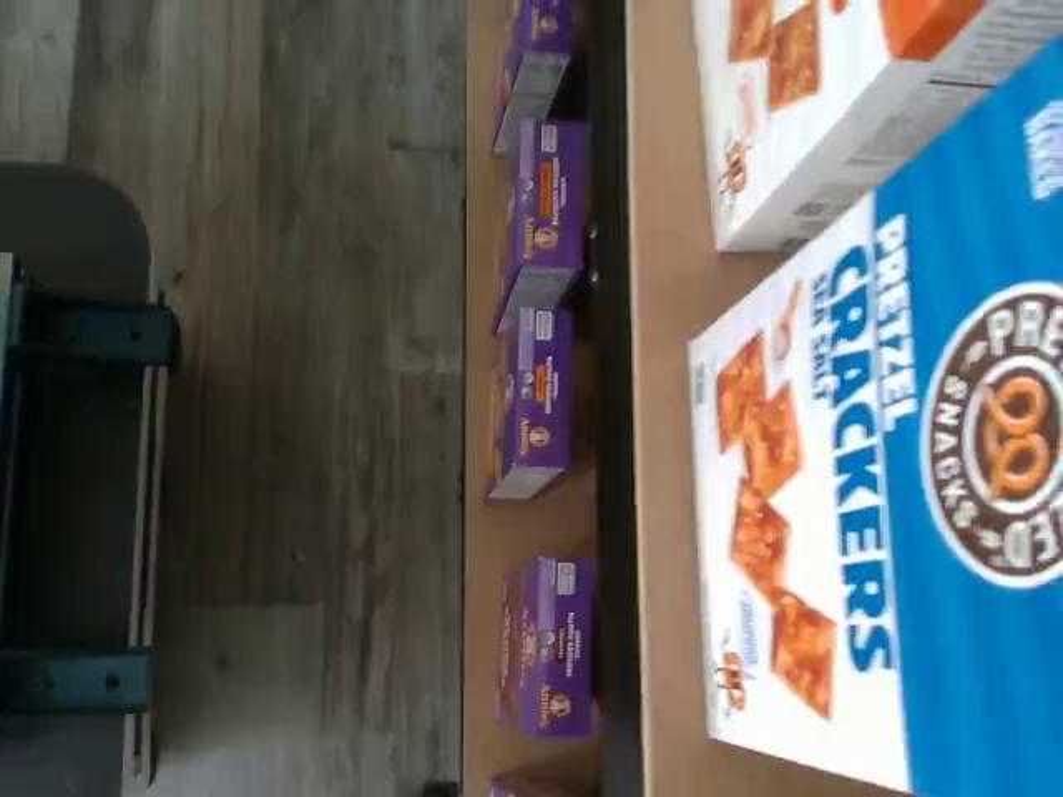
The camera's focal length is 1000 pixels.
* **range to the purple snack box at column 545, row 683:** 775 millimeters
